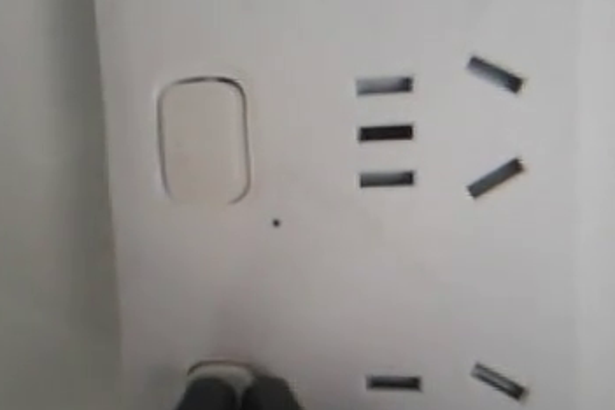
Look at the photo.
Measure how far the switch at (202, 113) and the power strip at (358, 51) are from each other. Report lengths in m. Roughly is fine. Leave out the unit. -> 0.02
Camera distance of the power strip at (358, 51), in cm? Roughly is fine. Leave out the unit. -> 12
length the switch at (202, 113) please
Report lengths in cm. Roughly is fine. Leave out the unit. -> 2
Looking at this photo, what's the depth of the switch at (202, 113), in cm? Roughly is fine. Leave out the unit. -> 12
